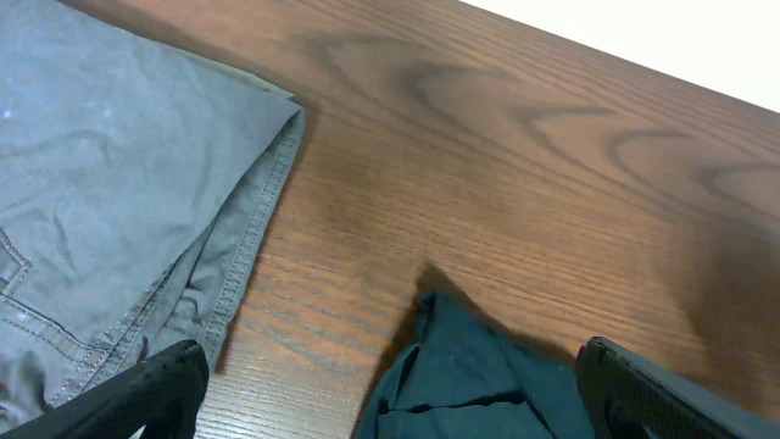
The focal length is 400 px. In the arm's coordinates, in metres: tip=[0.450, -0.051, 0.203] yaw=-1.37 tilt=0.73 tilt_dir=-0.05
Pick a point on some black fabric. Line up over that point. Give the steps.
Black fabric: at (467, 385)
Where the gripper would land: (331, 331)
Offset right in the image ≈ 0.103 m
Offset up in the image ≈ -0.039 m
Image right, in the arm's axes = (cos(yaw), sin(yaw)) = (cos(-1.37), sin(-1.37)) = (0.199, -0.980)
Image up, in the arm's axes = (-sin(yaw), cos(yaw)) = (0.980, 0.199)
Move = offset right × image right + offset up × image up = 0.103 × (0.199, -0.980) + (-0.039) × (0.980, 0.199) = (-0.018, -0.109) m
New position = tip + move = (0.450, -0.051) + (-0.018, -0.109) = (0.432, -0.160) m
Distance to move = √((-0.018)² + (-0.109)²) = 0.110 m
Already lined up (within 0.02 m)? 0.110 ≥ 0.02, so no
